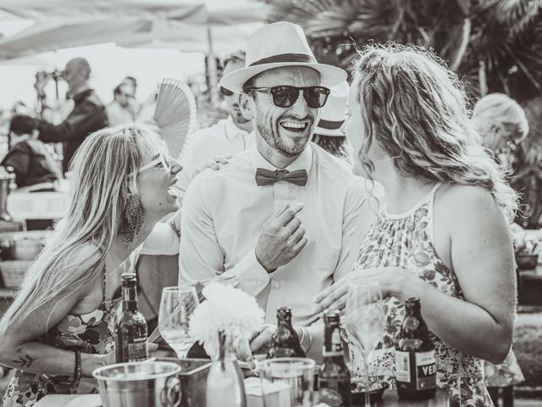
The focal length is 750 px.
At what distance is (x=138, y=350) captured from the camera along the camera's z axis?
2086 mm

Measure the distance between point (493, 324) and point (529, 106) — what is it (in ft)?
19.7

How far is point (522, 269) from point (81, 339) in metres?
3.31

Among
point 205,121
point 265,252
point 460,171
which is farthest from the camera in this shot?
point 205,121

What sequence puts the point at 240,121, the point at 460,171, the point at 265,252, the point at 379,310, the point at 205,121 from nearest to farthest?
the point at 379,310
the point at 460,171
the point at 265,252
the point at 240,121
the point at 205,121

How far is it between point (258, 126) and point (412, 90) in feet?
3.39

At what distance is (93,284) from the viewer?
8.61ft

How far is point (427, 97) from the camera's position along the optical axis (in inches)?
93.5

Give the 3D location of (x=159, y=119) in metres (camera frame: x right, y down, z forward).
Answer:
(-0.68, -0.51, 4.57)

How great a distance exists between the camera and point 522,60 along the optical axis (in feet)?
26.2

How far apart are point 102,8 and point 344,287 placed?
5106 mm

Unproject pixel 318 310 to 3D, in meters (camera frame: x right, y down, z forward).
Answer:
(0.14, 0.32, 2.22)

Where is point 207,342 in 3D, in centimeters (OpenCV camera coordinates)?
(-15, 33, 178)

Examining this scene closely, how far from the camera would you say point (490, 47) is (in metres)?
7.73

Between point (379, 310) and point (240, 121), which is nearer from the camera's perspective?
point (379, 310)

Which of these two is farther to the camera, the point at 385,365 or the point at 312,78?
the point at 312,78

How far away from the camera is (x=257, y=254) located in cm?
297

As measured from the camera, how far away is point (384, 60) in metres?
2.46

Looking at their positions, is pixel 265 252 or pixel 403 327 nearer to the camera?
pixel 403 327

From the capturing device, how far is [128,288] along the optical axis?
82.5 inches

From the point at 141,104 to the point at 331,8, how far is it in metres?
2.65

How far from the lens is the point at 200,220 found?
128 inches

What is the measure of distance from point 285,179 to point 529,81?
563 centimetres
